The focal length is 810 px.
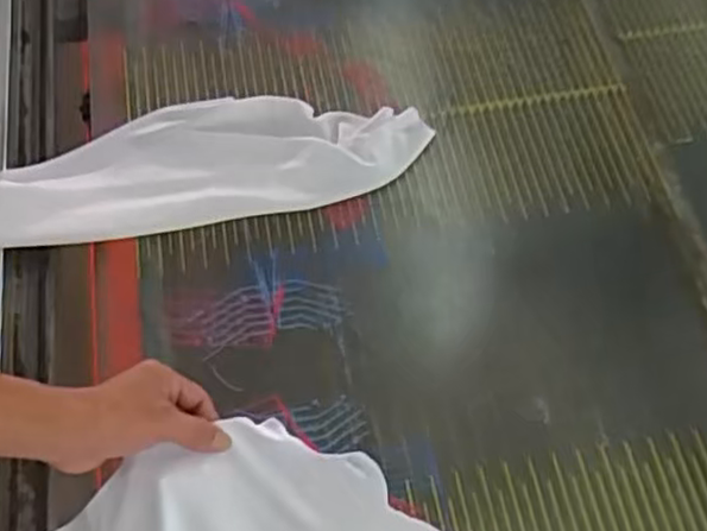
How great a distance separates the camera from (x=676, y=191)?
76.8 cm

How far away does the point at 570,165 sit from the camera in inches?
31.48

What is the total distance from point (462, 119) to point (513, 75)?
0.321 ft

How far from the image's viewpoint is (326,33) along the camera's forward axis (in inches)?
35.57

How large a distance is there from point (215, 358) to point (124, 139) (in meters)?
0.252

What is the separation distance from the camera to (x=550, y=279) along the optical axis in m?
0.722

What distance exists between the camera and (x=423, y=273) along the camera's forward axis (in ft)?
2.373

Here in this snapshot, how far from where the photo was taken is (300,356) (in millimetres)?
684

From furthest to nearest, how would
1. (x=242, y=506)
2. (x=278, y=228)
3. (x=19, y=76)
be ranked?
(x=19, y=76), (x=278, y=228), (x=242, y=506)

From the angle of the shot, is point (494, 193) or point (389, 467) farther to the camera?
point (494, 193)

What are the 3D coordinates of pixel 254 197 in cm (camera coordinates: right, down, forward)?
(-9.2, -6.3, 75.4)

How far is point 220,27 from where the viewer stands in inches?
34.01

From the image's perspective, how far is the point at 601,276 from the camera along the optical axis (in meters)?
0.725

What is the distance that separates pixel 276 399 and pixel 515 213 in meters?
0.279

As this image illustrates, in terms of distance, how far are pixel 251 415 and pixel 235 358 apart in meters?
0.053

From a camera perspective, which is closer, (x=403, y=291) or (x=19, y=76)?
(x=403, y=291)

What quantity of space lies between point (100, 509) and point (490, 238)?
1.315 feet

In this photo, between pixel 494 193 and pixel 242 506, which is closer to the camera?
pixel 242 506

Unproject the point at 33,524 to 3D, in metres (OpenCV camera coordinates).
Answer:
(-0.248, 0.201, 0.619)

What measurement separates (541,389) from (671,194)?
239mm

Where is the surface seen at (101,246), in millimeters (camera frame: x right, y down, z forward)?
(-227, -17, 724)

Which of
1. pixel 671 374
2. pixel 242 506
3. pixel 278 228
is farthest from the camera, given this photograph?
pixel 278 228

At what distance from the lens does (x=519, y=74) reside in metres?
0.881
